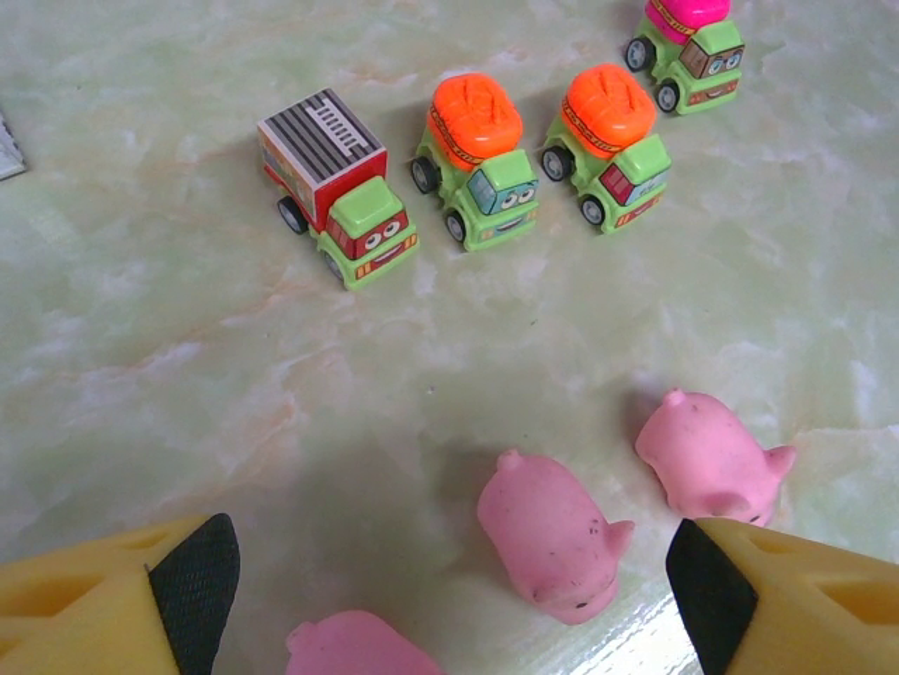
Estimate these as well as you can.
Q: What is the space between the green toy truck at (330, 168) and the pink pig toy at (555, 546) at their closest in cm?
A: 6.8 cm
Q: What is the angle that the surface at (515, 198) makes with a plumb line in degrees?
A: 14 degrees
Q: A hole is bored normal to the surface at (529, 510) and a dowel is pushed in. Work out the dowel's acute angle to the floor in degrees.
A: 75 degrees
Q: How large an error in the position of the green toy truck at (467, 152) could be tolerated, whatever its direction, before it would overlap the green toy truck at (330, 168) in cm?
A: 1.5 cm
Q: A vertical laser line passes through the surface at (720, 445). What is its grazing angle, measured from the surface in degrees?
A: 86 degrees
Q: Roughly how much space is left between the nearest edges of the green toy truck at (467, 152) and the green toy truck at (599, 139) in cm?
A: 1.9 cm
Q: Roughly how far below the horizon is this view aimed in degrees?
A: 69 degrees
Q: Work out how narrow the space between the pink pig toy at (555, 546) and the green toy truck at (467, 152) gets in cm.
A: 7.0 cm
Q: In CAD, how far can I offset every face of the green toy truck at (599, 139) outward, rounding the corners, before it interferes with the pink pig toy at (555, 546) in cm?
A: 8.9 cm
